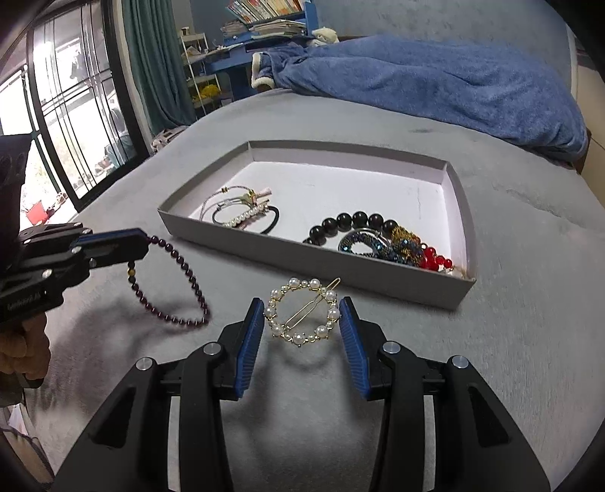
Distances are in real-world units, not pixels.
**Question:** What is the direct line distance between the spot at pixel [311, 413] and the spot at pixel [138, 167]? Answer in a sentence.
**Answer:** The estimated distance from the spot at pixel [138, 167] to the spot at pixel [311, 413] is 60.0 cm.

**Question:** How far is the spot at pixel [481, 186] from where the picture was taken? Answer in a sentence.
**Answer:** Measured from the camera, the spot at pixel [481, 186] is 25.4 cm away.

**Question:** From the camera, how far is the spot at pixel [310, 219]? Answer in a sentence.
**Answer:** The range from the camera to the spot at pixel [310, 219] is 22.7 cm.

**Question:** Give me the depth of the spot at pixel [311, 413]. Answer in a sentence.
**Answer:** Along the camera's viewing axis, the spot at pixel [311, 413] is 10.8 cm out.

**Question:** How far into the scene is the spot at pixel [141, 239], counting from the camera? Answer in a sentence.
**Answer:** Relative to the camera, the spot at pixel [141, 239] sits at a depth of 12.1 cm.

